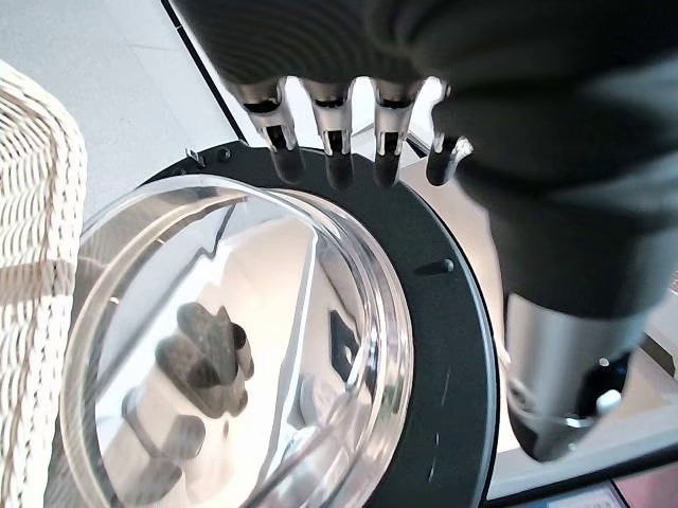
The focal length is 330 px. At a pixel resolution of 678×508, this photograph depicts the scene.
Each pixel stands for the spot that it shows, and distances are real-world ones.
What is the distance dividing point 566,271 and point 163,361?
0.880ft

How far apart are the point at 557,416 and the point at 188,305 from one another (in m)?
0.250

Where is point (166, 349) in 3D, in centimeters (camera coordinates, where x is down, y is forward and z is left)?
(5.8, 25.3, 13.6)

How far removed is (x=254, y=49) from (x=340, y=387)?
0.191m

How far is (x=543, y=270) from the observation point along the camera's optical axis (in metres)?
0.065

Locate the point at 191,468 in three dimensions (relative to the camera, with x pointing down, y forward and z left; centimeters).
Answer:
(13.0, 22.1, 10.3)

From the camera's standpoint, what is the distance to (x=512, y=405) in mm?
91

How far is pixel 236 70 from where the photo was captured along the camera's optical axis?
0.255ft

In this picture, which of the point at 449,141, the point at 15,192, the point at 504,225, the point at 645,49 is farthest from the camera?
the point at 15,192

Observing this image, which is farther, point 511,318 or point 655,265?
point 511,318

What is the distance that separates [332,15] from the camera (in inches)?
2.41

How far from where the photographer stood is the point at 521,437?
9.4cm

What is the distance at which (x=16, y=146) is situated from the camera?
21.7 centimetres

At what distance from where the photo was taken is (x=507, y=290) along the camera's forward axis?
7.5 cm

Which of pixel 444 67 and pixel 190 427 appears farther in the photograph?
pixel 190 427

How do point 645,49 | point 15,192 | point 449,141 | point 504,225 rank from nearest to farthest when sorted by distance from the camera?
1. point 645,49
2. point 504,225
3. point 449,141
4. point 15,192

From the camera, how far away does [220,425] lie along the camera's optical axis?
23.2cm

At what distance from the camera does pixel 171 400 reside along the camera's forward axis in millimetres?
242

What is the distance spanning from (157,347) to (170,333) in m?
0.013

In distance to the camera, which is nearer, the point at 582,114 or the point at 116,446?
the point at 582,114

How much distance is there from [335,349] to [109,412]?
0.519 feet

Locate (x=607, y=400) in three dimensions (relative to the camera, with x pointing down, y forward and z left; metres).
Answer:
(0.030, 0.077, -0.061)
